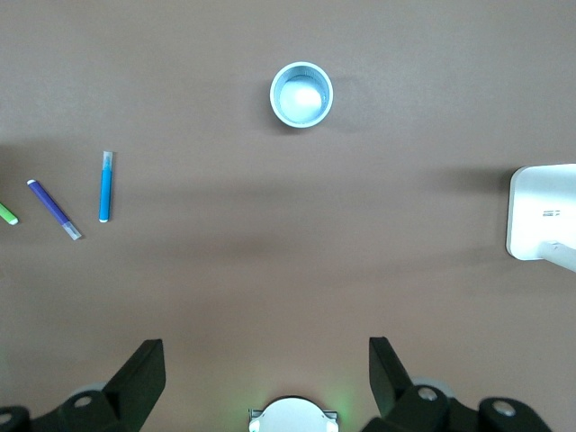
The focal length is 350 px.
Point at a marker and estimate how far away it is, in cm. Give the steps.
Position in the image: (37, 188)
Edge pixels: (30, 180), (78, 238)
Size in pixels = √((78 − 30)² + (238 − 180)²) = 75 px
Actual size ≈ 13.1 cm
Depth = focal length × actual size ÷ size in pixels = 350 × 13.1 ÷ 75 = 61.1 cm
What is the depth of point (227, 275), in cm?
66.9
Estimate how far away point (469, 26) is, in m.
0.550
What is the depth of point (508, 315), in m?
0.666
